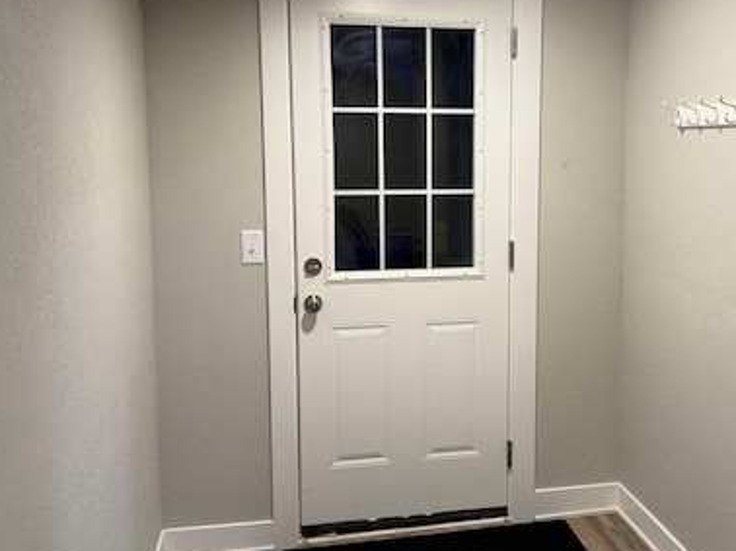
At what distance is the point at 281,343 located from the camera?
295 cm

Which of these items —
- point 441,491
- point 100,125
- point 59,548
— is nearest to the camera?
point 59,548

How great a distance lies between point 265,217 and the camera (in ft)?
9.39

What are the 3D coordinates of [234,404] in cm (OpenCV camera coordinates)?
(-46, 45, 298)

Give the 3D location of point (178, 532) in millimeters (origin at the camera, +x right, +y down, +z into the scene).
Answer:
(-662, 906, 3038)

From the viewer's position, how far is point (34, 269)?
154cm

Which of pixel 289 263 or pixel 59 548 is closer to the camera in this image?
pixel 59 548

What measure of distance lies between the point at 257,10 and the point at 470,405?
1593mm

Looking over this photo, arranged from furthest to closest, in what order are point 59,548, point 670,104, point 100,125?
1. point 670,104
2. point 100,125
3. point 59,548

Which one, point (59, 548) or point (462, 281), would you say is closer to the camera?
point (59, 548)

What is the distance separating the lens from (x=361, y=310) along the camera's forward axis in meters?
2.99

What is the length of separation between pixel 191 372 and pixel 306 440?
0.48 metres

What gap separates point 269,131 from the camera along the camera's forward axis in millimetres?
2807

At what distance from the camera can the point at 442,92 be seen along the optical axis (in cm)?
289

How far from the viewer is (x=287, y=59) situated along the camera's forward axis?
279cm

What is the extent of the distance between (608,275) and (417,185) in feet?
2.68

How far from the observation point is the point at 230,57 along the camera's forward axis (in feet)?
9.09

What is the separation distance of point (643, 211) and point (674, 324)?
435mm

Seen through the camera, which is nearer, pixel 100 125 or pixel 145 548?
pixel 100 125

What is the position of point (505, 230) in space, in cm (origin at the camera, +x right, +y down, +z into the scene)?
(50, -16, 299)

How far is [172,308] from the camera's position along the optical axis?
290 cm

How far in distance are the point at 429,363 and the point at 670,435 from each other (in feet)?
2.93

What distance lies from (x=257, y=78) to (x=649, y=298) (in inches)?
61.2
